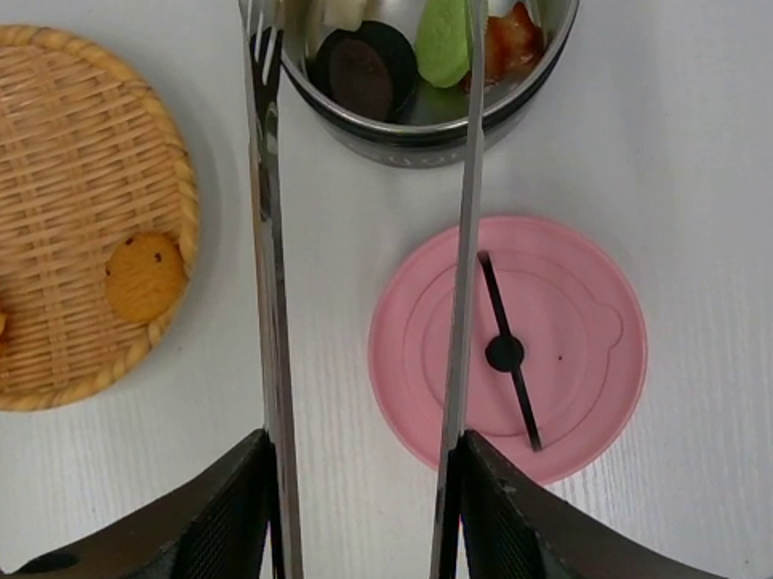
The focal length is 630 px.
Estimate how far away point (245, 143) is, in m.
0.300
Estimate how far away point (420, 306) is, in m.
0.279
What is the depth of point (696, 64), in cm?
28.1
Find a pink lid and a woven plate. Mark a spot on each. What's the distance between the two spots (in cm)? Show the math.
Pink lid: at (572, 306), depth ~ 27.6 cm
Woven plate: at (23, 151), depth ~ 29.8 cm
Difference in the image plane ~ 26.7 cm
Depth difference = 29.8 - 27.6 = 2.2 cm
Distance = sqrt(difference in the image plane**2 + depth difference**2) = sqrt(26.7**2 + 2.2**2) = 26.8 cm
